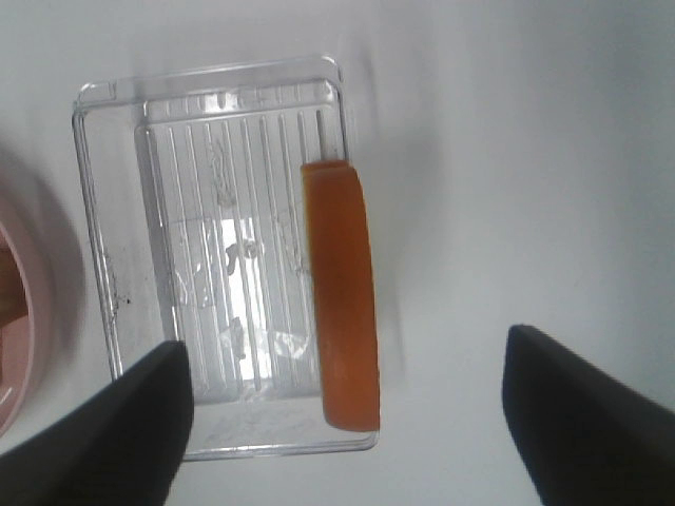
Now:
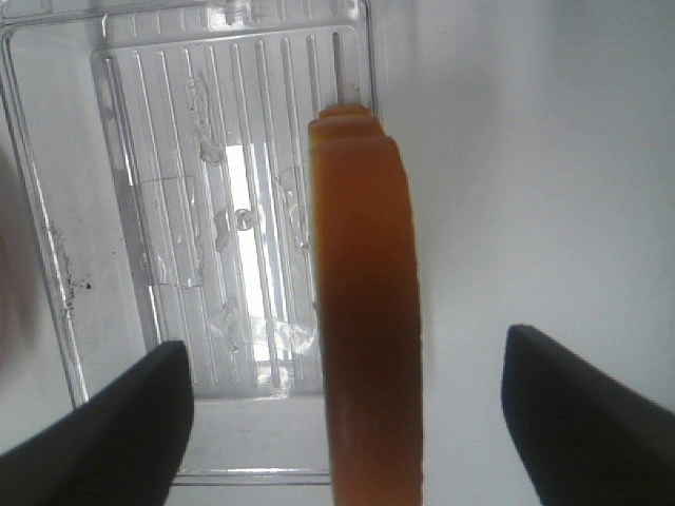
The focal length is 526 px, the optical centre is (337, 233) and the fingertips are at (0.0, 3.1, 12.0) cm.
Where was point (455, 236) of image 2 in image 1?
[415, 260]
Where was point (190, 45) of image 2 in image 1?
[210, 121]
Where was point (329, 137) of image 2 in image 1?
[312, 170]
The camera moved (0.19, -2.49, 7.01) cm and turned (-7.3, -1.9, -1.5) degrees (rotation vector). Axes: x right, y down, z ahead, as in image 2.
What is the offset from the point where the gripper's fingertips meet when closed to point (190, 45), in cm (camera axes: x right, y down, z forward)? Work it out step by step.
Same point in image 1: (210, 121)
Lens distortion: small
Without the rotation = (210, 121) rotated by (7.3, 1.9, 1.5) degrees = (228, 47)
Shift in x = 228 - 190 = 38 px
Pixels from centre = 228 - 337 = -109 px
Depth = (focal length * move right - pixels from centre * move ahead) / shift = (526 * 0.19 - (-109) * 7.01) / 38 = (99.94 - (-764.09)) / 38 = 864.03 / 38 = 22.7 cm
Right of the camera = (x - centre x) * depth / focal length = (190 - 337) * 22.7 / 526 = -6.3 cm
Down from the camera = (y - centre y) * depth / focal length = (45 - 233) * 22.7 / 526 = -8.1 cm
From the fingertips = (right, down, depth) - fingertips = (-6.3, -8.1, 22.7) - (0.0, 3.1, 12.0) = (-6.3, -11.2, 10.7) cm
Between the fingers? no
